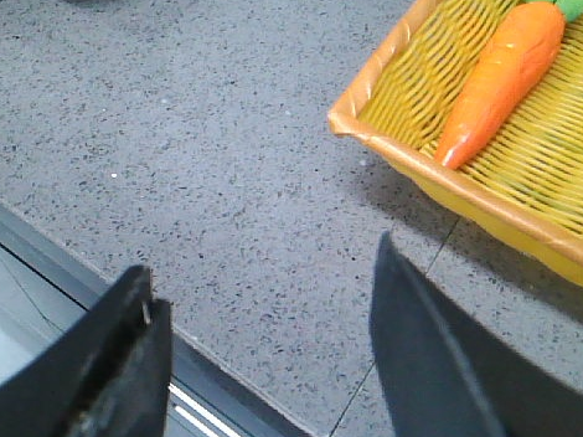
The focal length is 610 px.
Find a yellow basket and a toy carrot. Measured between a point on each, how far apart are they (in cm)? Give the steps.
Yellow basket: pixel (562, 184), depth ≈ 34.2 cm
Toy carrot: pixel (519, 54), depth ≈ 35.9 cm
Gap across the image ≈ 7.6 cm
Depth gap = 35.9 - 34.2 = 1.7 cm
Total distance = √(gap across the image² + depth gap²) = √(7.6² + 1.7²) = 7.8 cm
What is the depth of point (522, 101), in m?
0.375
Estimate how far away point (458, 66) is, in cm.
37.0
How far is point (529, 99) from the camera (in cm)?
37.7
